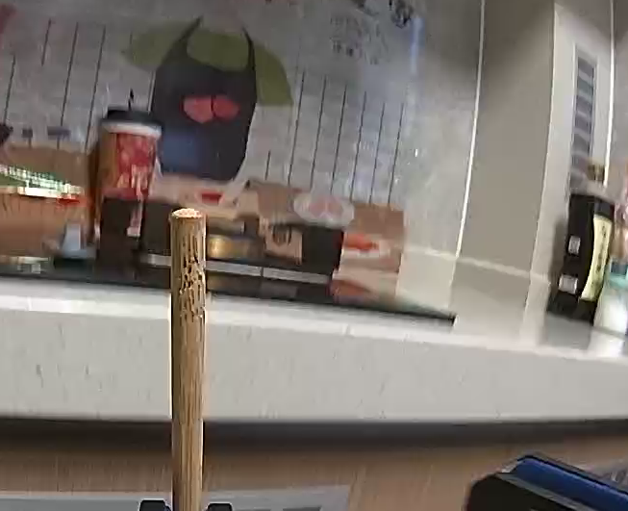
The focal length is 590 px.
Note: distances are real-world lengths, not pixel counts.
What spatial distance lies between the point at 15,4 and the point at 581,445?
0.875 metres

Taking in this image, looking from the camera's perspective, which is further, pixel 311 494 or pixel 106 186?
pixel 106 186

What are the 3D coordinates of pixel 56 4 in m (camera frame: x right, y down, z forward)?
(-0.344, -0.378, 0.742)

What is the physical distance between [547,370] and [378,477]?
14.9 cm

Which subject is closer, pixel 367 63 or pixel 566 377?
pixel 566 377

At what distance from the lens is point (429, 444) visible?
39.3cm

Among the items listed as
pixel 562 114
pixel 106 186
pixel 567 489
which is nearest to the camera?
pixel 567 489

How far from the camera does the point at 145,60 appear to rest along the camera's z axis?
81.6cm

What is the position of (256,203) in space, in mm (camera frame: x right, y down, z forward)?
(-89, -82, 926)

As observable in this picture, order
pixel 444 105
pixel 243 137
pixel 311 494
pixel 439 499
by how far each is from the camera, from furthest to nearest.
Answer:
1. pixel 444 105
2. pixel 243 137
3. pixel 439 499
4. pixel 311 494

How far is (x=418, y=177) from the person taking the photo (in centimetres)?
107.6

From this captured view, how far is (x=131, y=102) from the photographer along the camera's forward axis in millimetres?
813

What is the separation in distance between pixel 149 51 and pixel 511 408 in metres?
0.696

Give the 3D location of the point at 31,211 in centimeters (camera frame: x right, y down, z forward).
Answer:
(-38.3, -7.1, 74.8)

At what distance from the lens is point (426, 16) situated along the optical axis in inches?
41.48

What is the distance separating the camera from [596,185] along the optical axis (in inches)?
36.58

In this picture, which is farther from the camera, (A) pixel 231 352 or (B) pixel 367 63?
(B) pixel 367 63

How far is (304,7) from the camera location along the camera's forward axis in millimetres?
930

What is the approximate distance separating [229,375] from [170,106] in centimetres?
64.6

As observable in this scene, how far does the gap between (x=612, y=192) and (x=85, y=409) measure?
1059 mm

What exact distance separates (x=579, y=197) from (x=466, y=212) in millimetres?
259

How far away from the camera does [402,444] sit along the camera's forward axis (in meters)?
0.381

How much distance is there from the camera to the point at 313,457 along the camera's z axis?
34.6 cm
